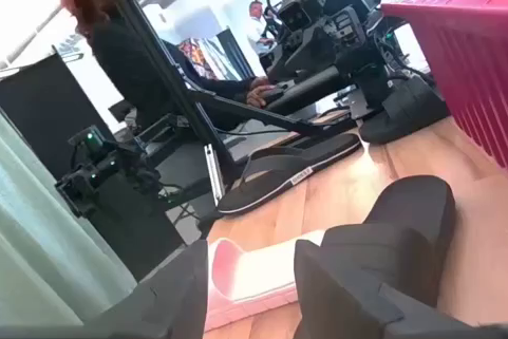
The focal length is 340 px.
How far off is the pink slide at <247, 277> from the hand's fingertips, in centimeters?
30.9cm.
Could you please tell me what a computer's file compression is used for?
Making files take up less space
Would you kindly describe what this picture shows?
A gripper is at a pink slide sandal on a wooden surface, with dark sandals, a pink basket and robotic equipment around it.
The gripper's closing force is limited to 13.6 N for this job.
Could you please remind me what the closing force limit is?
The closing force is limited to 13.6 N.
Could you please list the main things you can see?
Sandals, a pink basket, a pale curtain, robotic equipment, people
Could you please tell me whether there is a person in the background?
Yes, there is.
